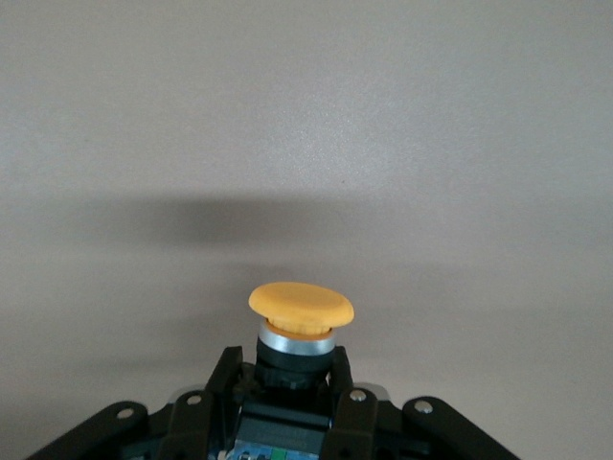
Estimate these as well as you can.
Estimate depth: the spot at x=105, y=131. Approximately 217 mm.
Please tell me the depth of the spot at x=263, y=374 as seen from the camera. Roughly 138 mm from the viewpoint.
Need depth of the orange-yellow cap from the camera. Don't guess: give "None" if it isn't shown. Approximately 138 mm.
